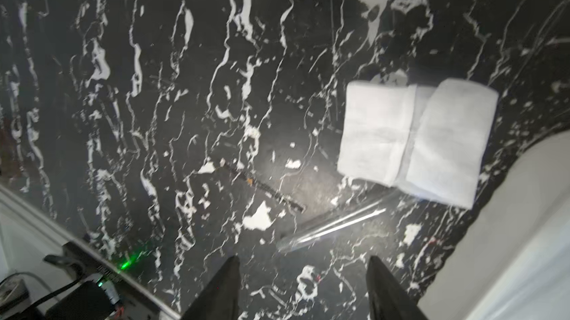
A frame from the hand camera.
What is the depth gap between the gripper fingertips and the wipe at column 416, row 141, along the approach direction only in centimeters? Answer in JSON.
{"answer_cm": 8.1}
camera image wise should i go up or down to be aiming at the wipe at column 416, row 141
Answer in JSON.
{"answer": "up"}
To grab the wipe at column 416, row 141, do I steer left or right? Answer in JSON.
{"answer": "right"}
